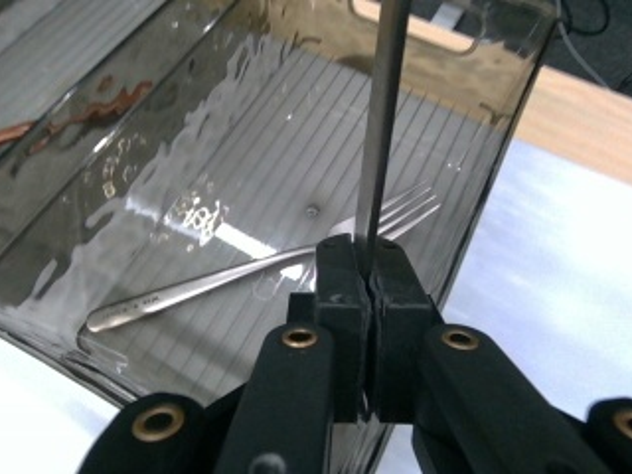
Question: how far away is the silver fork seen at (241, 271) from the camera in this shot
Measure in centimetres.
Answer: The silver fork seen at (241, 271) sits about 23 centimetres away.

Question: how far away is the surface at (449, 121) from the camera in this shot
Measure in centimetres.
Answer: The surface at (449, 121) sits about 28 centimetres away.

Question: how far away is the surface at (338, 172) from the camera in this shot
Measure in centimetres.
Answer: The surface at (338, 172) sits about 26 centimetres away.

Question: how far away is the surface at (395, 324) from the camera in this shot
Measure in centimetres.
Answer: The surface at (395, 324) sits about 8 centimetres away.

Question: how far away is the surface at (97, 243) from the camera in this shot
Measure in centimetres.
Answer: The surface at (97, 243) sits about 21 centimetres away.

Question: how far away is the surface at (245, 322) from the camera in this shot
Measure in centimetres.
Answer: The surface at (245, 322) sits about 22 centimetres away.

